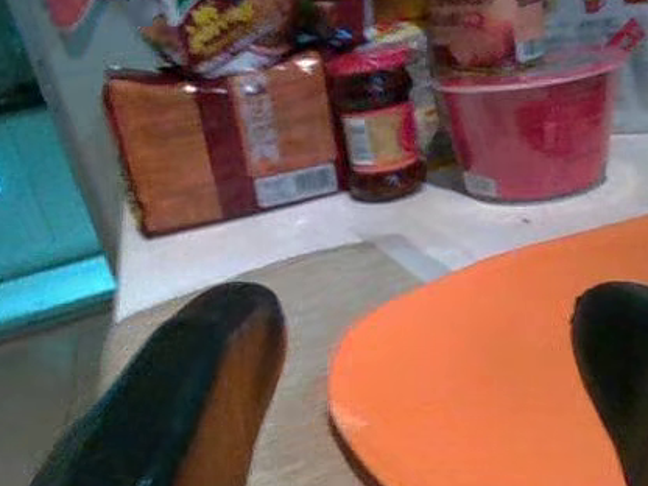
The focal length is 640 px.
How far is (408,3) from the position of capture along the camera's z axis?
0.51 metres

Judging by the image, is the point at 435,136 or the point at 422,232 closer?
the point at 422,232

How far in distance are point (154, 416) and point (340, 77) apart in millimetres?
411

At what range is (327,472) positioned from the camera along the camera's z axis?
0.22 m

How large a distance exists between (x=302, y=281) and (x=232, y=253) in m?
0.10

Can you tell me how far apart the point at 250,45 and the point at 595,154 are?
25.7cm

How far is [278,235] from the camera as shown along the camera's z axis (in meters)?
0.46

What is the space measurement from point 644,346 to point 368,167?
0.39 meters

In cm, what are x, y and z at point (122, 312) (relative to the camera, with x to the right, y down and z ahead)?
(-12.2, 4.2, 39.6)

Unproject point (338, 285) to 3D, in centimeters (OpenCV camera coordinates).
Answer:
(0.9, 2.4, 35.6)

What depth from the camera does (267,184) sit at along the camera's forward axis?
1.634 feet

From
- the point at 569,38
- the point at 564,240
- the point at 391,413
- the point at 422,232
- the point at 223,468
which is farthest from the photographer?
the point at 569,38

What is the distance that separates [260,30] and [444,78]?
138 millimetres

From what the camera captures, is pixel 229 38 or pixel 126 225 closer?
pixel 229 38

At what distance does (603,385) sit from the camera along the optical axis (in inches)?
3.48

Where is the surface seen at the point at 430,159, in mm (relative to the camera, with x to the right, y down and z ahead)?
(87, -67, 508)

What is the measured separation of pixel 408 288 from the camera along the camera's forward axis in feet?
1.10

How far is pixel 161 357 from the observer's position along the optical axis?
0.07 m

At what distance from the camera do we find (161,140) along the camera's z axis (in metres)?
0.47

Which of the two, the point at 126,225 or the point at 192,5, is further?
the point at 126,225

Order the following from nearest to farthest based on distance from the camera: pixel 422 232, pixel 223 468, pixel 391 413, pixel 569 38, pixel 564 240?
pixel 223 468
pixel 391 413
pixel 564 240
pixel 422 232
pixel 569 38

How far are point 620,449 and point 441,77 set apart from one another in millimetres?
394

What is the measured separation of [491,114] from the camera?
396 mm
